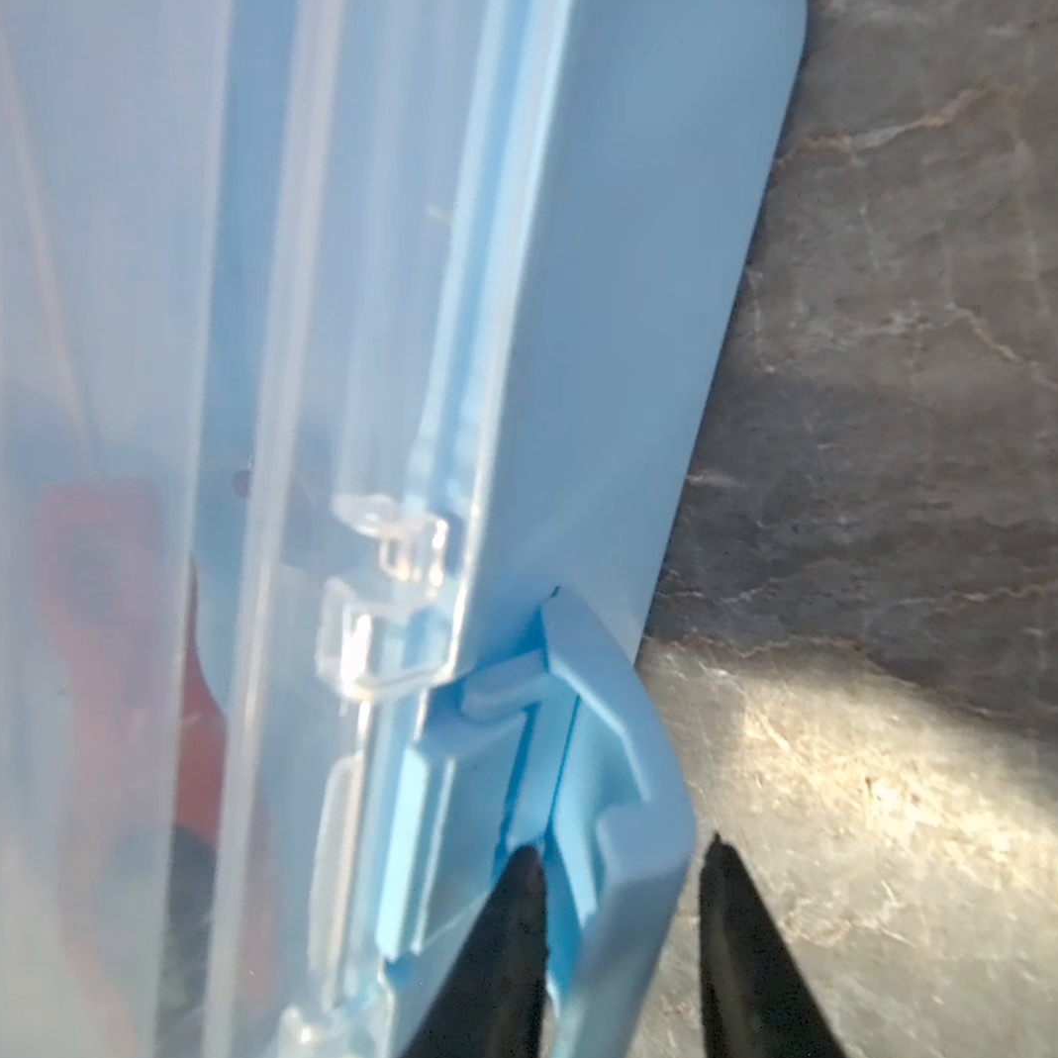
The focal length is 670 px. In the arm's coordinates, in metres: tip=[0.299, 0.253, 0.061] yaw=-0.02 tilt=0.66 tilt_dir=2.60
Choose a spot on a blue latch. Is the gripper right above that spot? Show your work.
Blue latch: at (516, 780)
Spot straight below the gripper: (753, 748)
Offset right in the picture ≈ -0.013 m
Offset up in the picture ≈ 0.015 m, ignoring height (the point only appears below the landing spot because of the viewpoint)
Picture right, in the arm's axes = (cos(yaw), sin(yaw)) = (cos(-0.02), sin(-0.02)) = (1.000, -0.020)
Picture up, in the arm's axes = (-sin(yaw), cos(yaw)) = (0.020, 1.000)
Move = offset right × picture right + offset up × picture up = -0.013 × (1.000, -0.020) + 0.015 × (0.020, 1.000) = (-0.013, 0.015) m
Target = tip + move = (0.299, 0.253) + (-0.013, 0.015) = (0.286, 0.268) m
Distance to move = √((-0.013)² + 0.015²) = 0.01985 m
Lined up (within 0.02 m)? 0.01985 < 0.02, so yes
